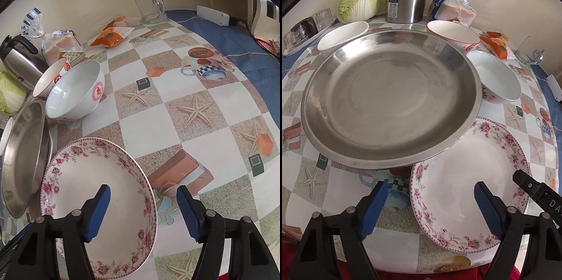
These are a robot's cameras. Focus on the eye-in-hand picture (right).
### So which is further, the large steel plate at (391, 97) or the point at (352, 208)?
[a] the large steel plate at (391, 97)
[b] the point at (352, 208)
a

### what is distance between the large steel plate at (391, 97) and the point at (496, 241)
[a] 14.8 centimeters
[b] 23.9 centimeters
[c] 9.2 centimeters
b

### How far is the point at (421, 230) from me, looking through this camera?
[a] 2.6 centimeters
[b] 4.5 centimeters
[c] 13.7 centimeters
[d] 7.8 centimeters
c

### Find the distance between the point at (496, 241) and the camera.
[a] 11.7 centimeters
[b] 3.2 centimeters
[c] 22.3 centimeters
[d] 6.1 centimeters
a

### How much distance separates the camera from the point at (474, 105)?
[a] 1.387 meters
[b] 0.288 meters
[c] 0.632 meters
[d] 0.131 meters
d

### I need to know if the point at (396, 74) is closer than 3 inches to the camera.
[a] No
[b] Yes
a

